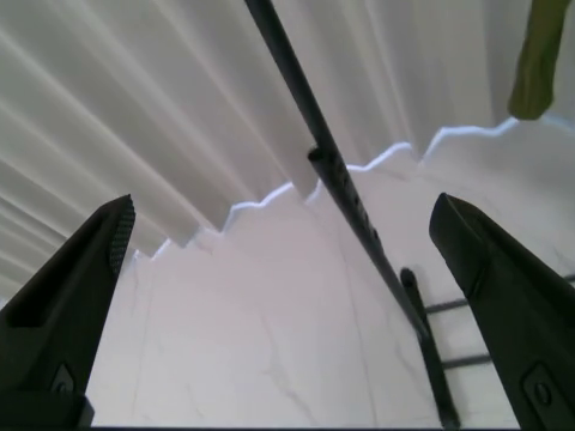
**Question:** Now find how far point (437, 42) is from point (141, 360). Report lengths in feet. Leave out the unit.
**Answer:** 4.5

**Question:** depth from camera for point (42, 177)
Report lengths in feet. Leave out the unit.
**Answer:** 4.1

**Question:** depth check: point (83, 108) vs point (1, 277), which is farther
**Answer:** point (1, 277)

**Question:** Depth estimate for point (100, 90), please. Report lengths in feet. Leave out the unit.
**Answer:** 3.5

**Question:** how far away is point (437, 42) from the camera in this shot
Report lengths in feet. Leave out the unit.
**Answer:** 3.5

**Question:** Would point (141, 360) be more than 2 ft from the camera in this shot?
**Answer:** Yes

